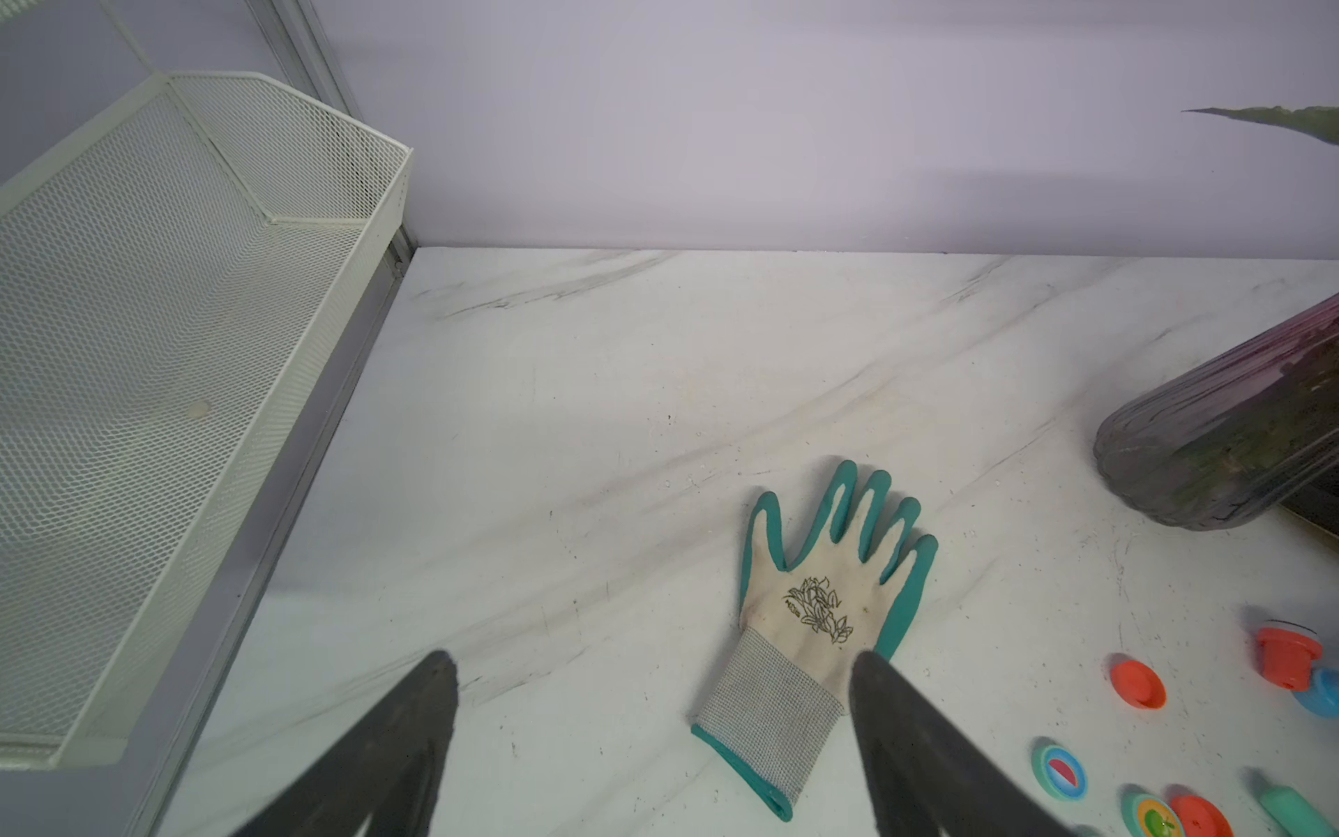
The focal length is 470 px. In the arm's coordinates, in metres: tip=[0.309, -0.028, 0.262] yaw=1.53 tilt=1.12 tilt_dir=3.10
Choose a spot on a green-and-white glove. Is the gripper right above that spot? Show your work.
Green-and-white glove: pixel (834, 605)
Going straight down, the gripper lands at: (658, 756)
Error right in the image ≈ 0.122 m
Error up in the image ≈ 0.080 m
Image right, in the arm's axes = (cos(yaw), sin(yaw)) = (cos(1.53), sin(1.53)) = (0.041, 0.999)
Image up, in the arm's axes = (-sin(yaw), cos(yaw)) = (-0.999, 0.041)
Move = error right · image right + error up · image up = 0.122 · (0.041, 0.999) + 0.080 · (-0.999, 0.041) = (-0.075, 0.125) m
New position = tip + move = (0.309, -0.028) + (-0.075, 0.125) = (0.234, 0.097) m
Distance to move = √((-0.075)² + 0.125²) = 0.146 m
Lined up (within 0.02 m)? 0.146 ≥ 0.02, so no
